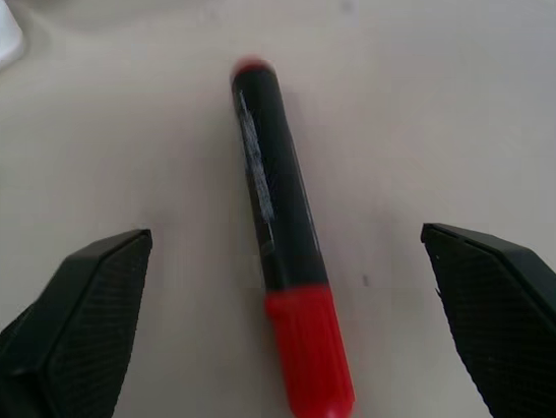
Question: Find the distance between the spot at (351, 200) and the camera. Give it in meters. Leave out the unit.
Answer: 0.132

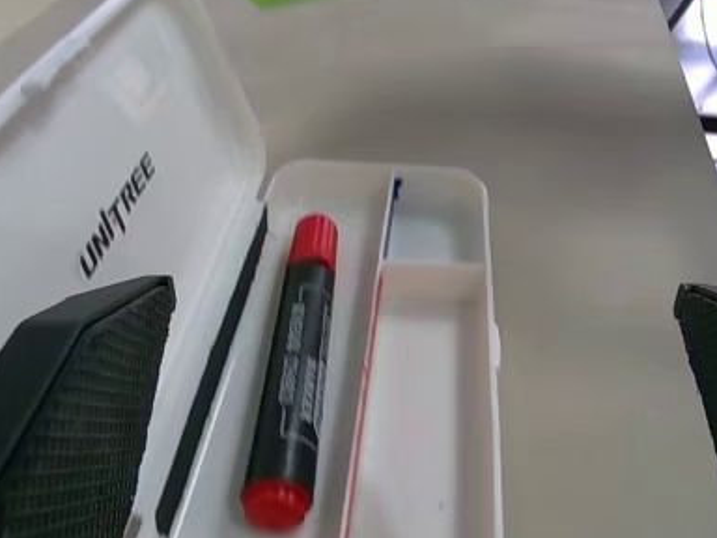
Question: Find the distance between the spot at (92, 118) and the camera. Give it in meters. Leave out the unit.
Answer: 0.185

